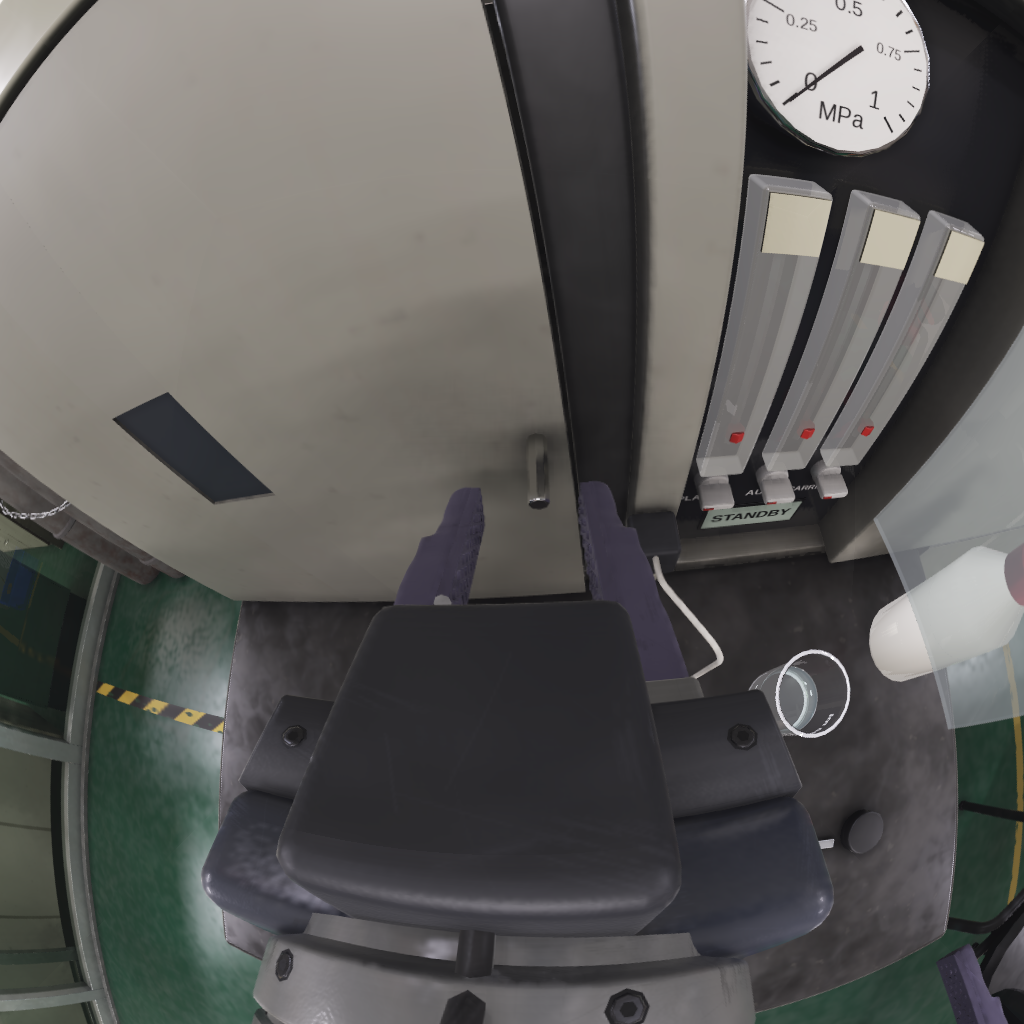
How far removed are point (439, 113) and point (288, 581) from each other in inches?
13.66

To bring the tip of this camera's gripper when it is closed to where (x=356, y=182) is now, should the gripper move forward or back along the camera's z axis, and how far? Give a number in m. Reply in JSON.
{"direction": "back", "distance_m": 0.089}

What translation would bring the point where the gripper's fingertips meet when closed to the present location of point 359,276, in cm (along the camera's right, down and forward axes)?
(-5.0, -6.3, -6.4)

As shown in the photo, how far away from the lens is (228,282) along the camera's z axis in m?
0.099

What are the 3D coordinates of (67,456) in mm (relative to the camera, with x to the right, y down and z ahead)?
(-268, -33, 164)

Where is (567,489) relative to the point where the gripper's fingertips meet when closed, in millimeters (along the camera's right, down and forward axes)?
(19, -8, 36)

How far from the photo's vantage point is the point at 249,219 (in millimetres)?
83

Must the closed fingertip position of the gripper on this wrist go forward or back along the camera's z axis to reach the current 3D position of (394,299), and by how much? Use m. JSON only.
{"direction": "back", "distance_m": 0.056}

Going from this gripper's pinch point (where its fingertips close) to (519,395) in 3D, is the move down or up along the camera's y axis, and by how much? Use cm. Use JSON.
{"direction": "up", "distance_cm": 3.8}

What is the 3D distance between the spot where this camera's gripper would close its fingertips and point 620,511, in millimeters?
101

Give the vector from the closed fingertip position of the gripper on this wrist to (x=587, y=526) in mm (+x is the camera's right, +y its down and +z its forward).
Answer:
(16, 8, -32)

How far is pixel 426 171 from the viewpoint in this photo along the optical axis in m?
0.079

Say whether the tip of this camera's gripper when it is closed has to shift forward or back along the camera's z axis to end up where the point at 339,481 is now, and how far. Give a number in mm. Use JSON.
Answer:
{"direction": "forward", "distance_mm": 29}

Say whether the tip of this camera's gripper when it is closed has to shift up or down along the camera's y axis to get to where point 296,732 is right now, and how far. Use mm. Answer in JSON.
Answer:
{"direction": "down", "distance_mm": 38}

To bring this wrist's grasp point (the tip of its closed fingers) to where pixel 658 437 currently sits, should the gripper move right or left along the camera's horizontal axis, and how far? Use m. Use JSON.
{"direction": "right", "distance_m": 0.052}

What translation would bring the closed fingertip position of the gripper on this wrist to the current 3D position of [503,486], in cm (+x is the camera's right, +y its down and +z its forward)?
(-1.1, -0.9, 3.4)

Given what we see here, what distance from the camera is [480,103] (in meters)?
0.065

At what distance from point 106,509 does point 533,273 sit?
0.329m

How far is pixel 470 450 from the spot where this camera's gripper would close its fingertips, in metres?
0.034

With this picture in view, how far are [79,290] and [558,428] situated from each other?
193 millimetres
